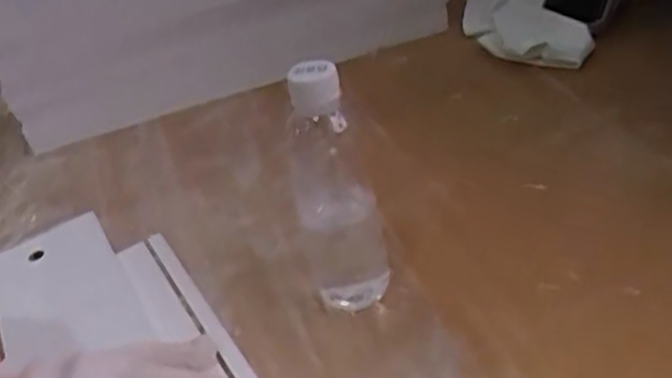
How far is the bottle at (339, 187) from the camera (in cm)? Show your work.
Edge pixels: (302, 61), (363, 309)
Real size ≈ 19.0 cm
Size in pixels = √((363 − 302)² + (309 − 61)²) = 255 px
Focal length ≈ 710 px
Depth = focal length × real size / size in pixels = 710 × 19.0 / 255 = 52.9 cm
